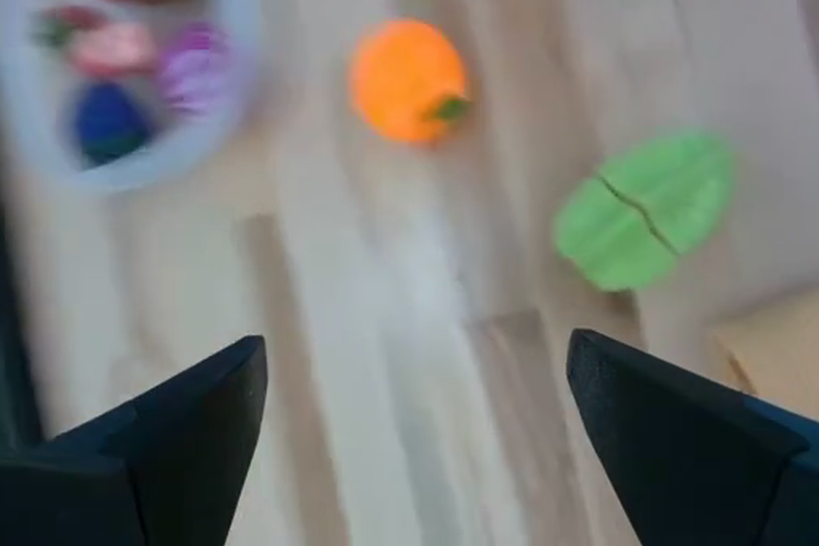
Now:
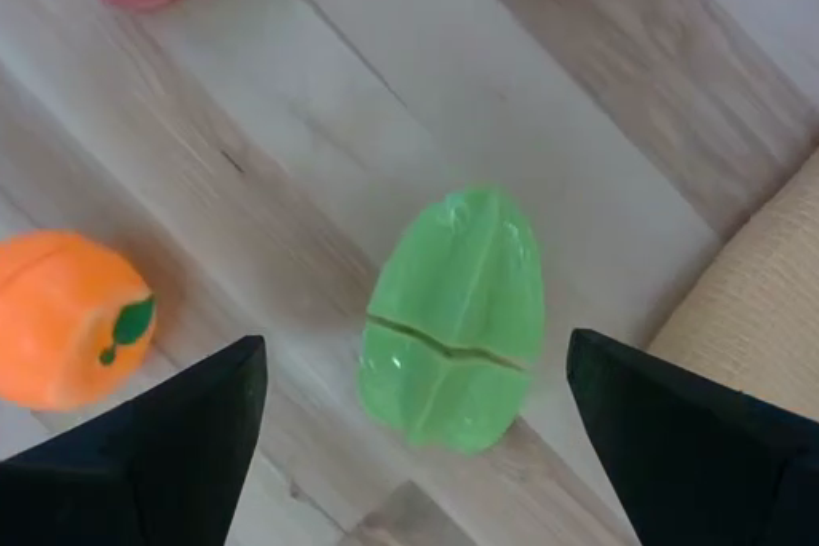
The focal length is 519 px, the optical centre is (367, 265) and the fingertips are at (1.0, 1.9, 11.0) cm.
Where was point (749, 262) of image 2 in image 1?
out of view
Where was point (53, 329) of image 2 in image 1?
[419, 83]
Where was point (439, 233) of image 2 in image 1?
[666, 152]
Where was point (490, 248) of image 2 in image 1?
[692, 174]
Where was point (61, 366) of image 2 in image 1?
[410, 106]
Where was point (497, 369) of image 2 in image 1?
[655, 242]
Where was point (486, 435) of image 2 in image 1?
[618, 281]
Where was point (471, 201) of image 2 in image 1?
[698, 147]
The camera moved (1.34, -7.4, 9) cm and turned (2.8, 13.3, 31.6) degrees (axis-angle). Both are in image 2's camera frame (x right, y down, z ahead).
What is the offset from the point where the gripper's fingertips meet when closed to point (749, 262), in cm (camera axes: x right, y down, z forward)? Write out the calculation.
Same point in image 1: out of view, so can't triangulate
Depth ≈ 15.6 cm
Right of the camera = (x − centre x) × depth ÷ focal length = (749 − 367) × 15.6 ÷ 519 = 11.5 cm
Down from the camera = (y − centre y) × depth ÷ focal length = (262 − 265) × 15.6 ÷ 519 = -0.1 cm
Offset = (right, down, depth) − fingertips = (11.5, -0.1, 15.6) − (1.0, 1.9, 11.0) = (10.5, -2.0, 4.6) cm
Between the fingers? no
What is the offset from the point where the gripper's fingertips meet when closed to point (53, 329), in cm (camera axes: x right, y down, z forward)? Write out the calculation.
Same point in image 1: (419, 83)
Lens distortion: small
With the camera's turn undone = (419, 83) rotated by (-2.8, -13.3, -31.6) degrees = (206, 138)
Parallax in y = 138 − 329 = -191 px
Pixels from centre = 138 − 265 = -127 px
Depth = (focal length × move down − pixels from centre × move ahead) ÷ parallax = (519 × (-7.4) − (-127) × 9) ÷ (-191) = (-3840.6 − (-1143)) ÷ (-191) = -2697.6 ÷ (-191) = 14.1 cm
Right of the camera = (x − centre x) × depth ÷ focal length = (53 − 367) × 14.1 ÷ 519 = -8.5 cm
Down from the camera = (y − centre y) × depth ÷ focal length = (329 − 265) × 14.1 ÷ 519 = 1.7 cm
Offset = (right, down, depth) − fingertips = (-8.5, 1.7, 14.1) − (1.0, 1.9, 11.0) = (-9.5, -0.2, 3.1) cm
Between the fingers? no
